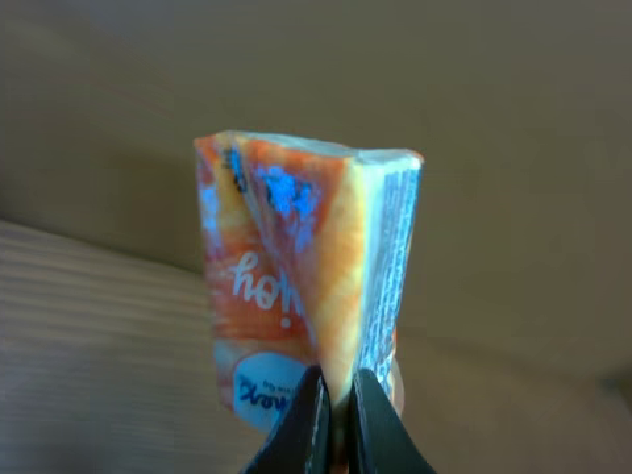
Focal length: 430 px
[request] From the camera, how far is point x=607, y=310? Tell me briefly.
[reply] 16.8 inches.
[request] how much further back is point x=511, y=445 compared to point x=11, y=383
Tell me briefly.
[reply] Around 6.2 inches, I think.
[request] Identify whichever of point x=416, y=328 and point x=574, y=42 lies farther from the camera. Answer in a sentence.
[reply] Point x=416, y=328 lies farther out.
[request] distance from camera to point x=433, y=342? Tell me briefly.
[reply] 14.8 inches from the camera.
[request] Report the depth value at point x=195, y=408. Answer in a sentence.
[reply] The depth is 9.1 inches.
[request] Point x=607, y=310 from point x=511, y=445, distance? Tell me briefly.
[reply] Close to 7.4 inches.
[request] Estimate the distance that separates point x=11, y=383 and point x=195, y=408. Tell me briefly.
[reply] Somewhere around 3.3 inches.
